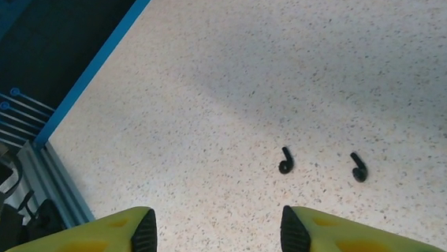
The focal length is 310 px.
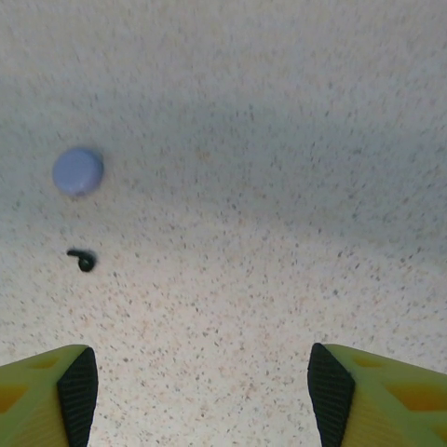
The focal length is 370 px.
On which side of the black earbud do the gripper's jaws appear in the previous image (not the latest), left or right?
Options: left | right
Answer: left
